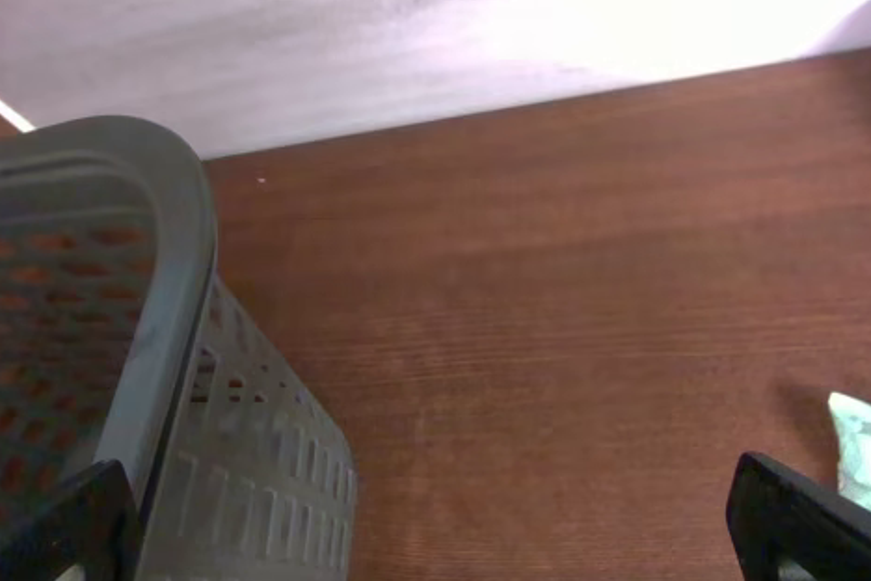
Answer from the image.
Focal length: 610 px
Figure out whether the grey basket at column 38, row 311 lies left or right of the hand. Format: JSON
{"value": "left"}

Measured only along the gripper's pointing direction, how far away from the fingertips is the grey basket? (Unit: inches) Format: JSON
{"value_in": 8.3}

